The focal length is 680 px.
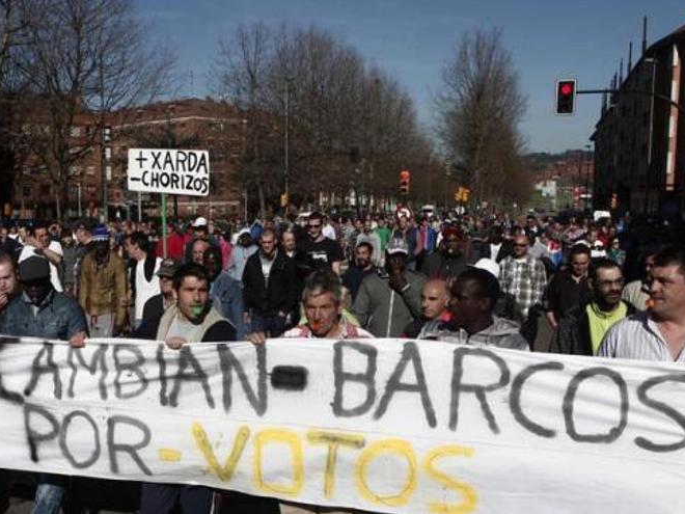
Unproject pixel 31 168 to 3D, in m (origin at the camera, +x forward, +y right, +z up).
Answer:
(32.82, -15.28, 4.34)

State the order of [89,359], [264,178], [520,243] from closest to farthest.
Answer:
[89,359]
[520,243]
[264,178]

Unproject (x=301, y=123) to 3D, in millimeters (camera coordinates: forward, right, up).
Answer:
(36167, -2200, 7165)

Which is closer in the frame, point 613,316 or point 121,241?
point 613,316

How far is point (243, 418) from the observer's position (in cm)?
356

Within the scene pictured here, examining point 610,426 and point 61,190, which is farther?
point 61,190

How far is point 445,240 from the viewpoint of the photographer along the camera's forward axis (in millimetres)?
8332

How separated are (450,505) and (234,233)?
71.0ft

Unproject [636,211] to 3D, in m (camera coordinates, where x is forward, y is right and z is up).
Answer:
(65.52, 28.06, 4.36)

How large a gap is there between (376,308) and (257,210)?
43773mm

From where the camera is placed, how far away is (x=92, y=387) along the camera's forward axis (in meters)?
3.71

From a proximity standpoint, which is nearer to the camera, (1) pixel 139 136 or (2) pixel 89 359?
(2) pixel 89 359

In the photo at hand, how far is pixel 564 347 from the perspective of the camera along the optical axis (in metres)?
4.61

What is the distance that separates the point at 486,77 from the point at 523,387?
4965 centimetres

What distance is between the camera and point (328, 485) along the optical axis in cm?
345

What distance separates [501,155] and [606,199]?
3131cm

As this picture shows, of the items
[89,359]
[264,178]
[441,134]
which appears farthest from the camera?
[441,134]

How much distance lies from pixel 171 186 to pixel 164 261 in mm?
1473

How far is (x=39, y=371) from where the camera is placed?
148 inches

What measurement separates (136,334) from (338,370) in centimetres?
182

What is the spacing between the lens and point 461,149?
5114 centimetres

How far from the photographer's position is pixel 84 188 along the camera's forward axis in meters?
77.4

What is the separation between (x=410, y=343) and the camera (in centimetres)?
331
